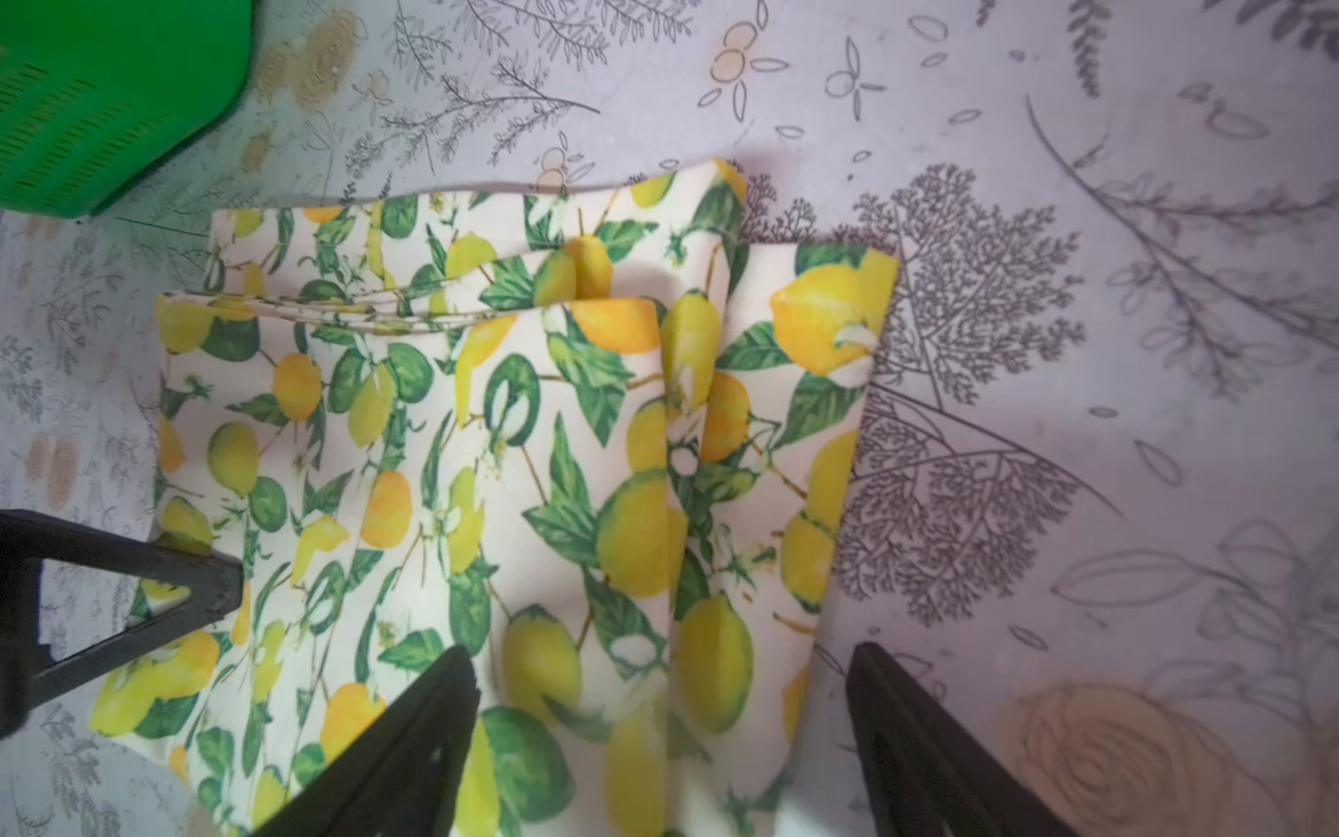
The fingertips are 2 cm off the bed.
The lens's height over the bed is 11 cm.
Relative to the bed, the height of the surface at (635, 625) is 2 cm.
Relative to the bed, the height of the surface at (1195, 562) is 0 cm.
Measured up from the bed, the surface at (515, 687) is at 3 cm.
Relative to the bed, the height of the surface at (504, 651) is 3 cm.
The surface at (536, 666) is 3 cm above the bed.
